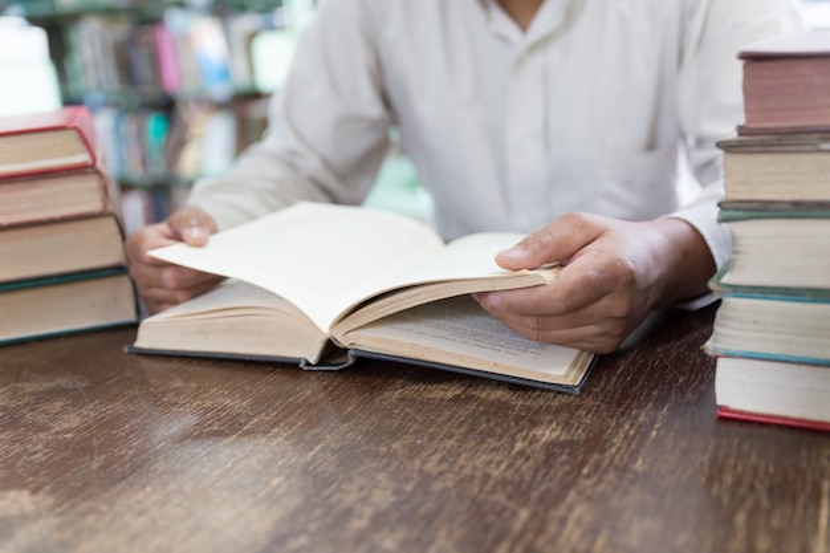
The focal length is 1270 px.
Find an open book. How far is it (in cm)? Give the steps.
Position in the image: (355, 299)
Edges: (153, 255), (590, 354)
Apparent size = √((590 - 153)² + (354 - 255)²) = 448 px
Actual size ≈ 29.0 cm
Distance from the camera = focal length · actual size / apparent size = 1270 · 29.0 / 448 = 82.2 cm
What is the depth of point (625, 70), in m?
1.103
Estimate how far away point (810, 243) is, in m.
0.647
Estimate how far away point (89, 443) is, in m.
0.726
